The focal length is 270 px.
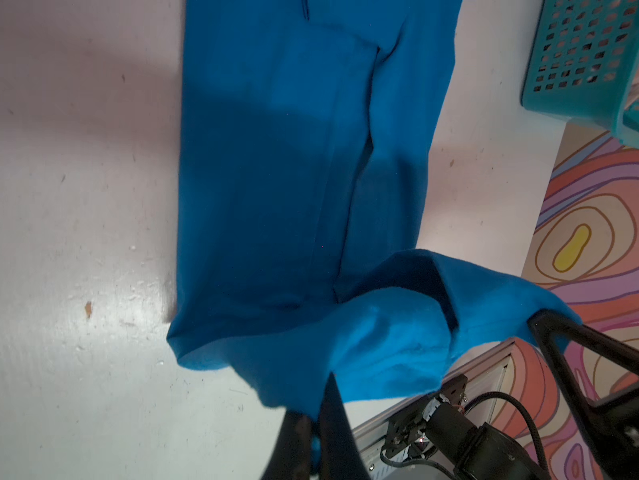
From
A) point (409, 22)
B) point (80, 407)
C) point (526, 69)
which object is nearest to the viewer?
point (80, 407)

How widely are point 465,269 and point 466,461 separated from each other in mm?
345

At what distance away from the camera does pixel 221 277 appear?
0.195 metres

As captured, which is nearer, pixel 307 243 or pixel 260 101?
pixel 260 101

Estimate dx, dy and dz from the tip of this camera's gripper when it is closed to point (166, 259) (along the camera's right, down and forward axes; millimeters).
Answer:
(-97, -37, 79)

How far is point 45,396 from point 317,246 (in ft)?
0.647

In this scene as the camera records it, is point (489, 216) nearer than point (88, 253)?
No

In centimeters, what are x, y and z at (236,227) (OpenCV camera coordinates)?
(-6.0, -0.8, 19.1)

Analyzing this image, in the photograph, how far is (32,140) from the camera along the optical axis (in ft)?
0.412

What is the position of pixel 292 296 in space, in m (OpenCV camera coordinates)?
(-0.023, 0.045, 0.230)

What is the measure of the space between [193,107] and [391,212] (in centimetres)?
19.5

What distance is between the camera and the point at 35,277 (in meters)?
0.140

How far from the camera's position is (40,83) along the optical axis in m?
0.122

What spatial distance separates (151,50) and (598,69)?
415 millimetres

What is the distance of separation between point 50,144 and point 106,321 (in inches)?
3.87

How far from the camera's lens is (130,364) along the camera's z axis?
179 millimetres

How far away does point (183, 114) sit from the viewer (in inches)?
6.12

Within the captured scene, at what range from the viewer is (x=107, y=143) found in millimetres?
141

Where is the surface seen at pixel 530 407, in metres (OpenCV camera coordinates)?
(0.463, 0.345, 0.611)

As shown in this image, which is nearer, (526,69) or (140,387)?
(140,387)

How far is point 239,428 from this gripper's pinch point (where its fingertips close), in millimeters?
202

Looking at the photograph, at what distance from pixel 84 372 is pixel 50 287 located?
2.25 inches

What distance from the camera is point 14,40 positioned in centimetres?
11.4

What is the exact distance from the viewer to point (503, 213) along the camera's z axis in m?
0.423

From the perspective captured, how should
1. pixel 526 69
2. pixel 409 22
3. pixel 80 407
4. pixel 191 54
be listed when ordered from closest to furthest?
1. pixel 191 54
2. pixel 80 407
3. pixel 409 22
4. pixel 526 69

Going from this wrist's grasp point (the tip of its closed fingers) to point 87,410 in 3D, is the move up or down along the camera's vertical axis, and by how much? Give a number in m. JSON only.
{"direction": "down", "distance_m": 0.054}

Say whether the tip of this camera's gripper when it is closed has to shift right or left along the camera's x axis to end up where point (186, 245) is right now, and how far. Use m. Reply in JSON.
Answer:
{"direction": "left", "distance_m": 0.084}
